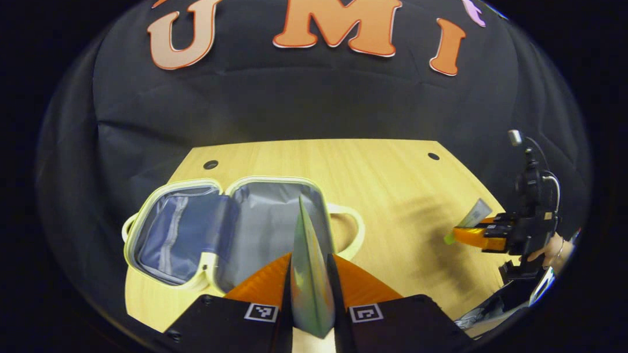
[request] Let me know the depth of pixel column 458, row 94. (in cm)
[reply] approx. 55.9 centimeters
[request] How far apart are pixel column 326, row 114 and the suitcase at column 231, row 229 in real space, point to point? (in cm)
[reply] approx. 50.7 centimeters
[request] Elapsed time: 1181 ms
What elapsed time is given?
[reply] 1181 ms
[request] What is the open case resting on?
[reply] The open case is on the light wooden table.
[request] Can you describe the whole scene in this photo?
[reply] A fisheye view shows a light wooden table in front of a black cloth backdrop with large orange letters on it. An open, pale-coloured case with a grey and blue interior lies on the table. A gripper with orange fingers reaches in from the bottom, and another device with an orange gripper is at the right.
